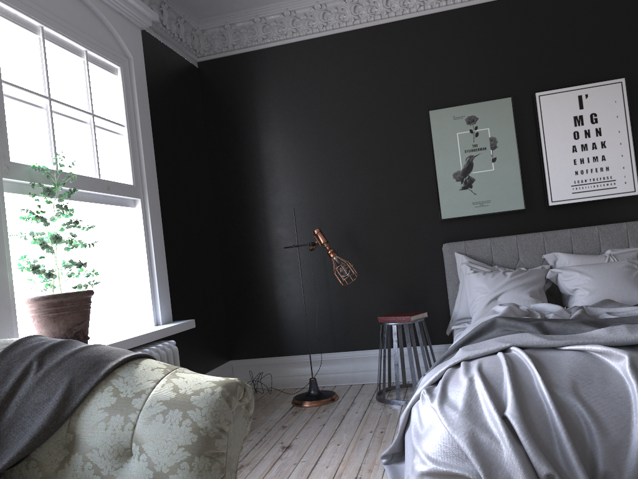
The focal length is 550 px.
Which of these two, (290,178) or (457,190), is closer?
(457,190)

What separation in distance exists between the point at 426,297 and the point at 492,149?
60.2 inches

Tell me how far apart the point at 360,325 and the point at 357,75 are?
250 cm

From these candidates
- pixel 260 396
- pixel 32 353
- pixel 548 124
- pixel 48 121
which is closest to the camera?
pixel 32 353

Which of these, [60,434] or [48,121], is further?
[48,121]

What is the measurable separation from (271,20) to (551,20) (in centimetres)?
271

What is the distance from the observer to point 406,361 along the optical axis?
542cm

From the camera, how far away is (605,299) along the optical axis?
402 cm

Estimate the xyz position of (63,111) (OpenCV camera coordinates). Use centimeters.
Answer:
(-163, -89, 353)

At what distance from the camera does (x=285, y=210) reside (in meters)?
5.70

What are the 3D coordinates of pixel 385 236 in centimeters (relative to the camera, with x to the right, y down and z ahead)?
(66, -14, 547)

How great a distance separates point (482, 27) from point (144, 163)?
3383mm

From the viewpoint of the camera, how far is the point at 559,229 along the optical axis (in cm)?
511

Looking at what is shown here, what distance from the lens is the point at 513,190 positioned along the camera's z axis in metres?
5.15

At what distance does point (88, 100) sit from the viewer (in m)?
3.81

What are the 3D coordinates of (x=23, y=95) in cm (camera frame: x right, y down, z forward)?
(-171, -90, 320)

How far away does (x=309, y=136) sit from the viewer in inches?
222

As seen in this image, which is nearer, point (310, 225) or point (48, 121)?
point (48, 121)

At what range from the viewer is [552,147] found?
16.7 feet

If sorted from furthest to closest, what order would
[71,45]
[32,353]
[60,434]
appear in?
1. [71,45]
2. [32,353]
3. [60,434]

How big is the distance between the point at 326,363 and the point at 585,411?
3335mm

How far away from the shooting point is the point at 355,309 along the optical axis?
5.55 meters

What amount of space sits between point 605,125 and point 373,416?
3305 millimetres
